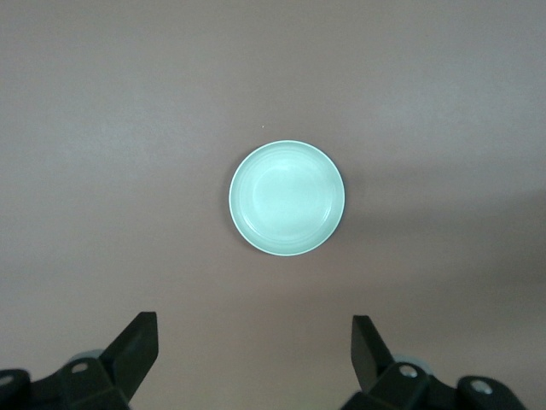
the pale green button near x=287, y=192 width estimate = 17.8 centimetres
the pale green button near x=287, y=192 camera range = 52.9 centimetres
